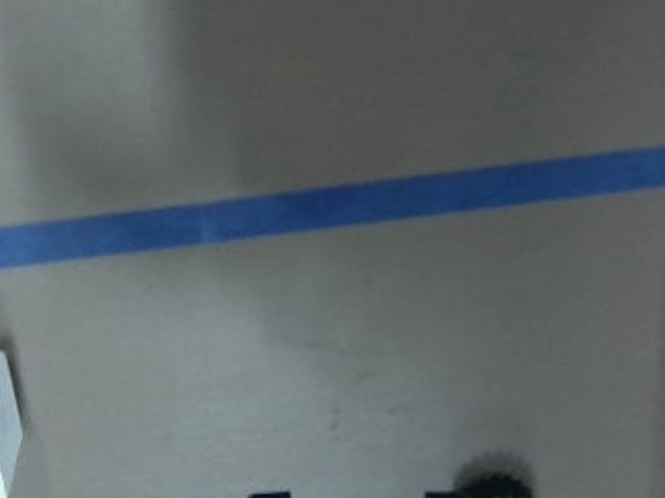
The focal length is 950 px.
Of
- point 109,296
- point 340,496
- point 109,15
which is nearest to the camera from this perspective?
point 109,15

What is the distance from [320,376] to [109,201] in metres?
0.06

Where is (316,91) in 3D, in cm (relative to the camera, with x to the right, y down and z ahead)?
(-0.3, -3.2, 19.3)

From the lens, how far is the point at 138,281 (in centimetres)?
20.4

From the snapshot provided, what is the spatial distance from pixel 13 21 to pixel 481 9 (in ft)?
0.31

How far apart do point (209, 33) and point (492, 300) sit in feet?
0.28

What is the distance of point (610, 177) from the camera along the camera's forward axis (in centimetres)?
20.6

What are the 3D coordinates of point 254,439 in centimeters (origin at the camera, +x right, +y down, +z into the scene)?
(-1.8, 4.4, 21.9)

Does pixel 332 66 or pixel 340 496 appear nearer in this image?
pixel 332 66

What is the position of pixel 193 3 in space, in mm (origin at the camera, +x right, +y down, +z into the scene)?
(-27, -48, 184)

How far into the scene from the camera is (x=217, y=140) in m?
0.20

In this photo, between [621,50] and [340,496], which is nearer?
[621,50]

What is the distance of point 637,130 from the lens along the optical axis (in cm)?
20.3

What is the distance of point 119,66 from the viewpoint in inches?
7.35

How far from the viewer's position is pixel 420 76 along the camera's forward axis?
0.19 m

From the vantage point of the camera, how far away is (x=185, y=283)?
0.21 m

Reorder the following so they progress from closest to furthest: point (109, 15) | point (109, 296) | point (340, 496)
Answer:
point (109, 15) < point (109, 296) < point (340, 496)

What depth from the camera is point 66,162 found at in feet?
0.64

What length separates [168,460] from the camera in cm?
21.9

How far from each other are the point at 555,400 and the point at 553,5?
0.09 meters

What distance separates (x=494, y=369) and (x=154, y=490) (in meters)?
0.08

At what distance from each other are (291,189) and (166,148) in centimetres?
2.8
